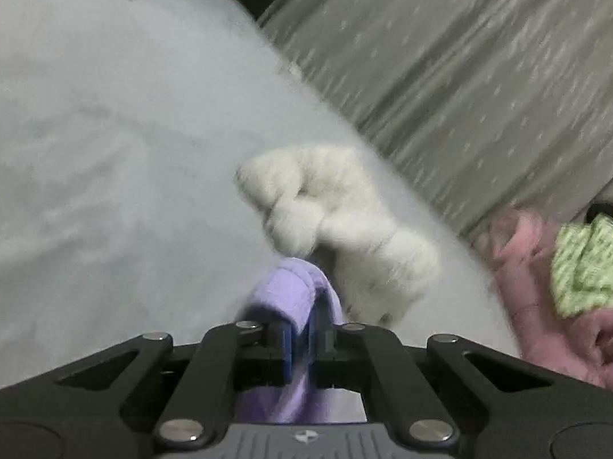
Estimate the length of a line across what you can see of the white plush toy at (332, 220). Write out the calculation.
Physical size ≈ 26.4 cm
Edges: (274, 151), (407, 310)
Size in the image = √((407 - 274)² + (310 - 151)²) = 207 px
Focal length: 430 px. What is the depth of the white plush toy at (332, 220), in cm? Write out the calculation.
Distance from the camera = focal length · physical size / size in the image = 430 · 26.4 / 207 = 54.8 cm
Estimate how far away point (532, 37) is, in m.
2.027
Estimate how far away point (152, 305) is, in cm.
26.9
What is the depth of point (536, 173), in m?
2.205
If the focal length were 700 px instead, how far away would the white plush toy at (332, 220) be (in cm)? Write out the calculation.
Distance from the camera = focal length · physical size / size in the image = 700 · 26.4 / 207 = 89.3 cm
